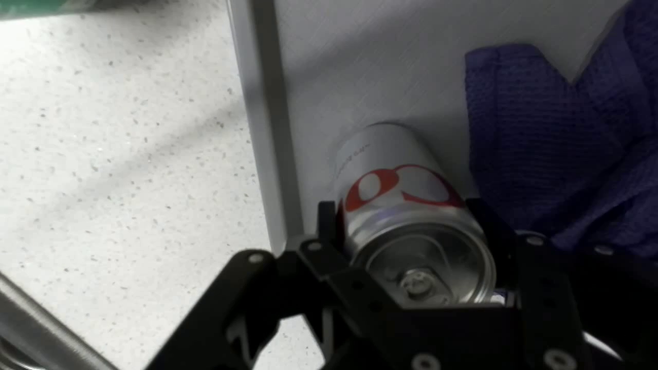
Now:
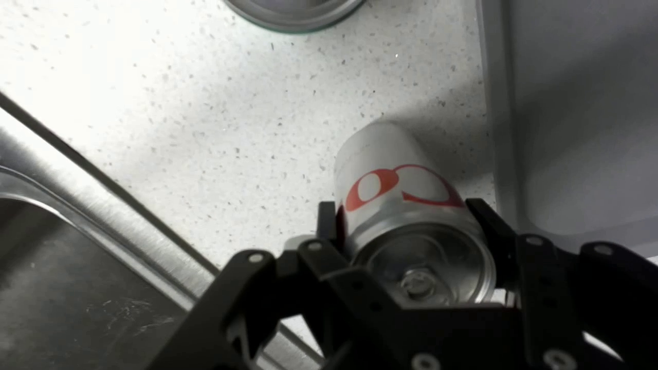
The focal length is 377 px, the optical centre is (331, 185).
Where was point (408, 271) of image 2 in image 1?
moved
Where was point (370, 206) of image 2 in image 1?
moved
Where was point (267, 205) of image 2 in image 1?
[25, 182]
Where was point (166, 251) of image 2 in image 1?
out of view
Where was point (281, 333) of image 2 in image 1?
[50, 321]
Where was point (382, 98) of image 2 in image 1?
[148, 90]
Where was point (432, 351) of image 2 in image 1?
on the gripper
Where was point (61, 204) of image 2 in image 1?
out of view
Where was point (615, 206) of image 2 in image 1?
hidden
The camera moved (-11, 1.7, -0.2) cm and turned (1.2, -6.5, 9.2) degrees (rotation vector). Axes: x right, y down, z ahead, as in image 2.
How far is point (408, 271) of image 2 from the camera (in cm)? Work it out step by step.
Match in image 1: it moved, so can't triangulate
Depth by eye ~ 12.7 cm
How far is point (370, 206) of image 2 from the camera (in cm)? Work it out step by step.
Match in image 1: it moved, so can't triangulate
Depth by eye ~ 13.8 cm
